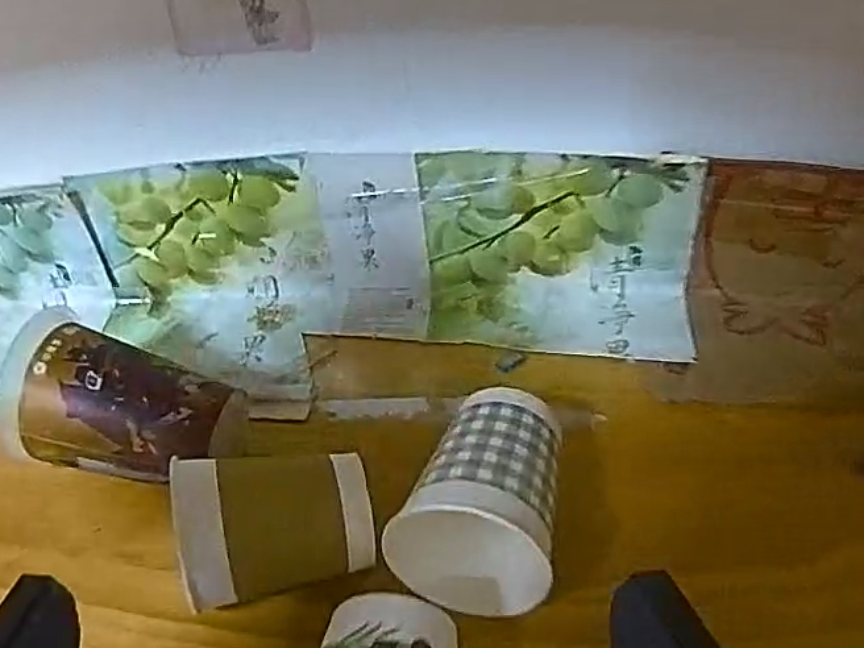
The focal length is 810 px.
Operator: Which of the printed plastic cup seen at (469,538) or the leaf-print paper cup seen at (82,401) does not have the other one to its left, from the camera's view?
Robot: The leaf-print paper cup
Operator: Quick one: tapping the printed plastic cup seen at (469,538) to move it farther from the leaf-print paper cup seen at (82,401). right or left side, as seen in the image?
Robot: Left
